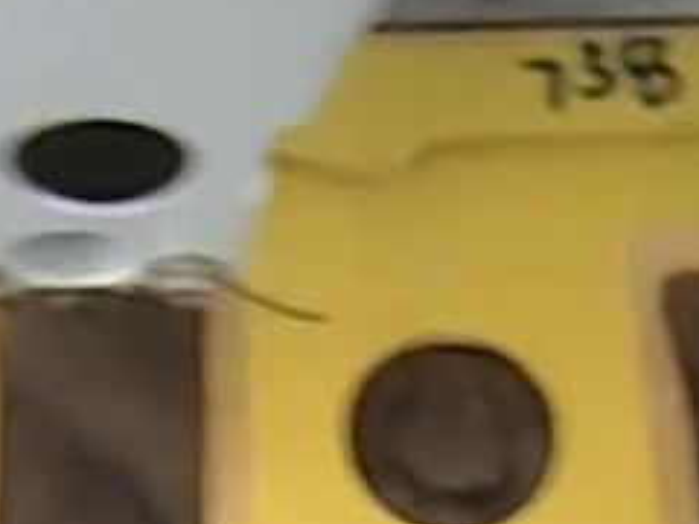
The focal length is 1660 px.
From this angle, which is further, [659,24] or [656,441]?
[659,24]

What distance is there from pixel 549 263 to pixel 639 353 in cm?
2.0

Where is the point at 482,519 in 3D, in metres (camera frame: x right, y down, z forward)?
(0.020, 0.038, 0.248)

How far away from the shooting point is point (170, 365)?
0.838 ft

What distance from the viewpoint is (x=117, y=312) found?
0.850 ft

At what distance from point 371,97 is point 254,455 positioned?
6.2cm

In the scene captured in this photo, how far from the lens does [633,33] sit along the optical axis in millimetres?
278

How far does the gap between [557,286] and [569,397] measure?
1.9 cm

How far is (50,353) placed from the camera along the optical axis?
0.840ft

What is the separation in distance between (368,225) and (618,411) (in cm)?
4.9

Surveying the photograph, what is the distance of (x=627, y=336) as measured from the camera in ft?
0.85

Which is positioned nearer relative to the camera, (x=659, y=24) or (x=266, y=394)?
(x=266, y=394)

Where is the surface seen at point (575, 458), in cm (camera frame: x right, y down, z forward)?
(3.4, 3.0, 25.1)

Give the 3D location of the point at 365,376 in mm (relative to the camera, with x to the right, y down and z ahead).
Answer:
(2, 18, 256)

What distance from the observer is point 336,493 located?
248 mm

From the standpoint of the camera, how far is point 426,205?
0.27 meters

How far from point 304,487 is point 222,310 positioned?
31 mm

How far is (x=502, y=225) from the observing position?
0.874ft

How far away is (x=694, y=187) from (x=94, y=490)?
10.7cm

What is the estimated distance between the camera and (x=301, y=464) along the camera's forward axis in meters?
0.25
